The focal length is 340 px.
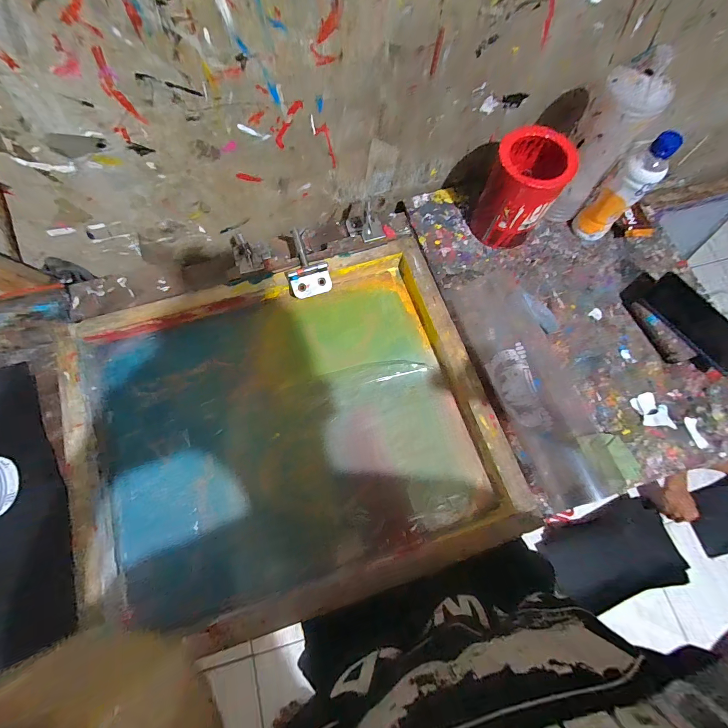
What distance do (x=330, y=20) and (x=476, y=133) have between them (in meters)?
0.28

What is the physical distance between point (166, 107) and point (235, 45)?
0.11 m

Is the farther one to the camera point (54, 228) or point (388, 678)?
point (54, 228)

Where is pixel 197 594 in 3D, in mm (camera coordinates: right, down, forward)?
(-205, 283, 416)

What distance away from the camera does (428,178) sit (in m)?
0.60

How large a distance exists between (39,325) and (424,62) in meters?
0.66

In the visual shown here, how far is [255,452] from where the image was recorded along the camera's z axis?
1.558 feet

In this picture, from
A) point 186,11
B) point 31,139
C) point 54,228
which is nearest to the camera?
point 186,11

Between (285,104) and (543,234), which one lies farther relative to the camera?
(543,234)

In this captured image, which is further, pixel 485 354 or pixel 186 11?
pixel 485 354

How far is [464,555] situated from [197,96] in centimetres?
62.6

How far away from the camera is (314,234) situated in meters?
0.58

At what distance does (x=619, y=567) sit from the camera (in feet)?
3.45

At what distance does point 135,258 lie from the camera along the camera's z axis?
1.963 ft

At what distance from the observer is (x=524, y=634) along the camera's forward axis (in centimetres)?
26.6

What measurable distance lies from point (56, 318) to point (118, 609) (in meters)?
0.42

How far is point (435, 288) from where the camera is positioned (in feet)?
1.73

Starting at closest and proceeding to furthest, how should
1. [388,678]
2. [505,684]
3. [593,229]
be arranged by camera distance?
[505,684], [388,678], [593,229]

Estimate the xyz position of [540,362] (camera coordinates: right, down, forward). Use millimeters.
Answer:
(272, -3, 520)

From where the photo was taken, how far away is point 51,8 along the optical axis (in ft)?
0.98

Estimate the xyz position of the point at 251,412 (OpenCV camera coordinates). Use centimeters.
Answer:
(-16.3, 7.1, 48.9)

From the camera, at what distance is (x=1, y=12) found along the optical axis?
0.962ft

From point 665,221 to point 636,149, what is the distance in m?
0.45
